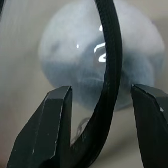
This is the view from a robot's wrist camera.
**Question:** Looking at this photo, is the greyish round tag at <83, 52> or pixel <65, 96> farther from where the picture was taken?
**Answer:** the greyish round tag at <83, 52>

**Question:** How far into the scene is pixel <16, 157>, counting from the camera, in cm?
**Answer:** about 6.2 centimeters

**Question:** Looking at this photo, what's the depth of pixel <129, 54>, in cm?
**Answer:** about 11.5 centimeters

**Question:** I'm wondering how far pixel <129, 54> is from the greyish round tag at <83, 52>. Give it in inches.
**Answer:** about 0.9 inches

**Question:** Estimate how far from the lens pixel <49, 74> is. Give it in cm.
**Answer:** about 13.0 centimeters

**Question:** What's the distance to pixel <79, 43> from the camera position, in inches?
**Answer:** about 4.5 inches

